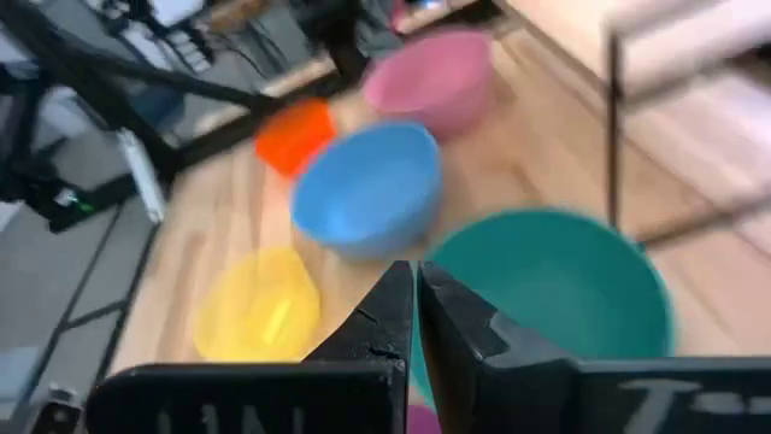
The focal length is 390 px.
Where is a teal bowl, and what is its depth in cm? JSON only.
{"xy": [554, 283], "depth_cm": 27.5}
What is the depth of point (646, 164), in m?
0.332
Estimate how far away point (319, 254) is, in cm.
41.9
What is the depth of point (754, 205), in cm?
27.5
